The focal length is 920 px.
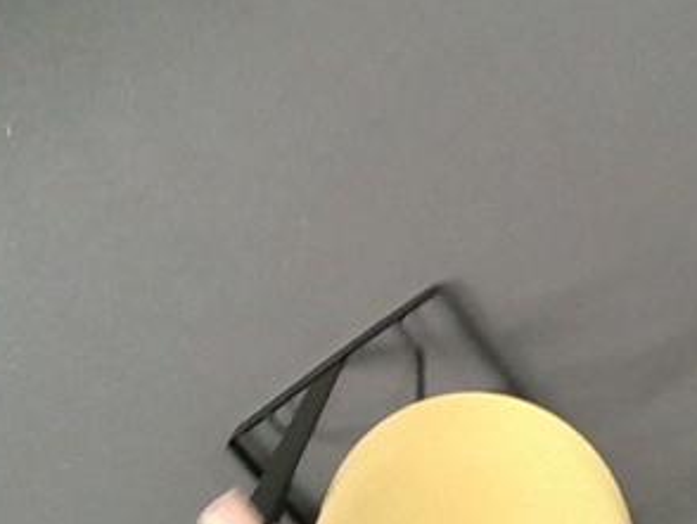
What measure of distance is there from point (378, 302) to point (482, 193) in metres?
0.07

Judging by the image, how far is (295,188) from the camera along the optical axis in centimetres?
42.9

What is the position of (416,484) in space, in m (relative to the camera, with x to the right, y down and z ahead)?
(0.012, 0.039, 0.160)

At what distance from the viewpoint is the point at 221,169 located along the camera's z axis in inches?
17.02

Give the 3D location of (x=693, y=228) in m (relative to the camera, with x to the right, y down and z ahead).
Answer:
(0.158, -0.016, 0.407)

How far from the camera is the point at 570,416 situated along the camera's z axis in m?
0.43

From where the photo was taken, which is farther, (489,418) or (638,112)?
(638,112)

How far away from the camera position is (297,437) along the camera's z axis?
35.1cm

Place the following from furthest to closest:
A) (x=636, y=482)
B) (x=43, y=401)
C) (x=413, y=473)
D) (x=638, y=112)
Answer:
(x=43, y=401)
(x=636, y=482)
(x=638, y=112)
(x=413, y=473)

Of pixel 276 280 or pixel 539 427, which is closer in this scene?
pixel 539 427

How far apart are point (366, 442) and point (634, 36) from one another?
0.896ft

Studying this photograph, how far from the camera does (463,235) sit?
423 mm

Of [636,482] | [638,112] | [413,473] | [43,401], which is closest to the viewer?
[413,473]

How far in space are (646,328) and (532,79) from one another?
0.417ft

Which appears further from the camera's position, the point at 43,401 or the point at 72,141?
the point at 43,401

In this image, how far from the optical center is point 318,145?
424mm

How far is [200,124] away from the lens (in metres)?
0.43

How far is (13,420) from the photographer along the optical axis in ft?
1.55

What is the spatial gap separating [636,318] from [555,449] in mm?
263

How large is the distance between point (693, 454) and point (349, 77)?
243mm

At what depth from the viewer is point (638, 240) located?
412mm

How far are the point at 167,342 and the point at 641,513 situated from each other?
9.73 inches

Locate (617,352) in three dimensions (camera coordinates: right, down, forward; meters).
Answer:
(0.128, 0.043, 0.424)
